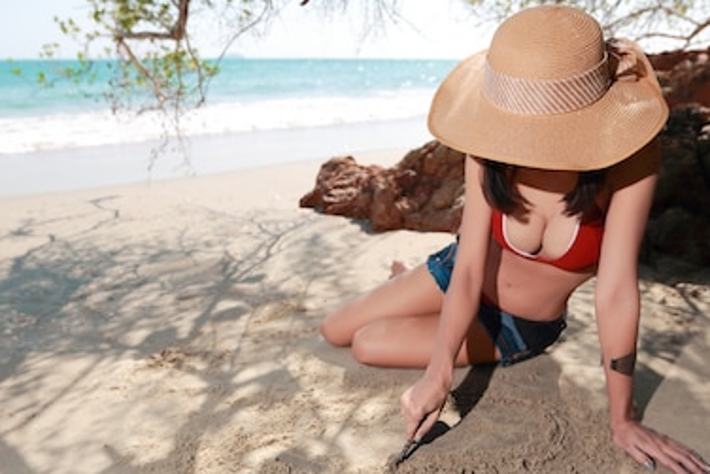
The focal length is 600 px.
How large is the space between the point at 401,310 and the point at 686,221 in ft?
7.24

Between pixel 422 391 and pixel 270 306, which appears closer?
pixel 422 391

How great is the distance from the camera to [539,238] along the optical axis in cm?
233

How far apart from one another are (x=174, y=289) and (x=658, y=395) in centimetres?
295

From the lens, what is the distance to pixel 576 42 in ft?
5.87

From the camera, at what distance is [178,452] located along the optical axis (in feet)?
7.19

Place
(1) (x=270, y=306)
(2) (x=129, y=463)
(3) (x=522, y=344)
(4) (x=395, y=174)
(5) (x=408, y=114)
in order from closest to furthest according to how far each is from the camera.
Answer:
1. (2) (x=129, y=463)
2. (3) (x=522, y=344)
3. (1) (x=270, y=306)
4. (4) (x=395, y=174)
5. (5) (x=408, y=114)

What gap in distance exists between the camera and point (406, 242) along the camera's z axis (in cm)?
472

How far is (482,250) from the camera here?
2.23 meters

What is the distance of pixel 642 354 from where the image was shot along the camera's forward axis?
9.15ft

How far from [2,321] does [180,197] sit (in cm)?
327

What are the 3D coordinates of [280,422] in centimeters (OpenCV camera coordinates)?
(-30, 76, 237)

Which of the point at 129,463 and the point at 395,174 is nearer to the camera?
the point at 129,463

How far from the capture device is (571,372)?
2.63 m

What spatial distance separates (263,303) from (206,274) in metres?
0.74

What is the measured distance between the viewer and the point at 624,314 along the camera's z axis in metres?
1.98

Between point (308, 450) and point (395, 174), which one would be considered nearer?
point (308, 450)

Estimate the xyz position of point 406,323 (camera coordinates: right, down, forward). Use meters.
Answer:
(0.24, 0.41, 2.75)

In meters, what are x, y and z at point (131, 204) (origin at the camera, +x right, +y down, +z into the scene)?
(-2.34, -0.32, 6.40)

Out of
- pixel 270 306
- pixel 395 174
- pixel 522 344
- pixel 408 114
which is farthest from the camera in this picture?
pixel 408 114

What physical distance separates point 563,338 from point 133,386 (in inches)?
83.1

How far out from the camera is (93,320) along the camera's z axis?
354 centimetres

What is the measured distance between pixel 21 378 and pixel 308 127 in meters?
13.0
